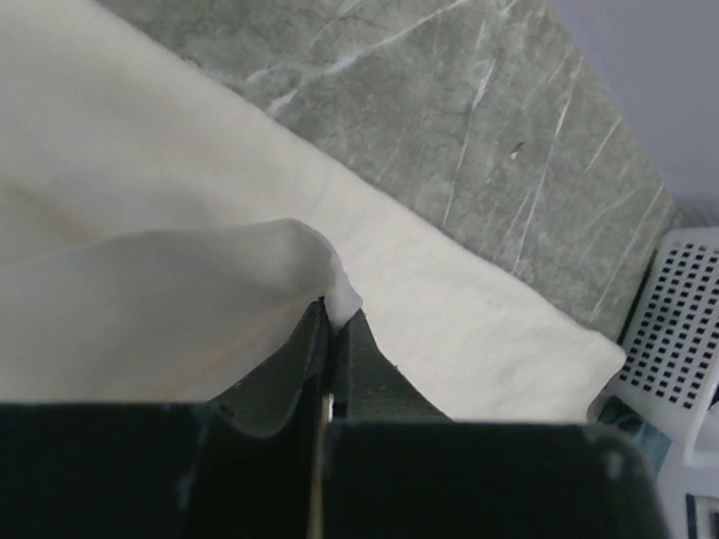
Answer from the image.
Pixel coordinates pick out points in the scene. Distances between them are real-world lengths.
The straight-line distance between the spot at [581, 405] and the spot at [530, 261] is 23 centimetres.
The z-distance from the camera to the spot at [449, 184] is 32 centimetres.
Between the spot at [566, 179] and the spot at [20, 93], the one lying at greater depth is the spot at [566, 179].
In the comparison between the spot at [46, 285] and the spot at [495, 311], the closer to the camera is the spot at [46, 285].
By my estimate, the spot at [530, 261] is 41 centimetres from the camera.
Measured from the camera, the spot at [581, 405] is 56 centimetres away.
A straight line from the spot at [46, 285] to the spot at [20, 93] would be 6 centimetres long.
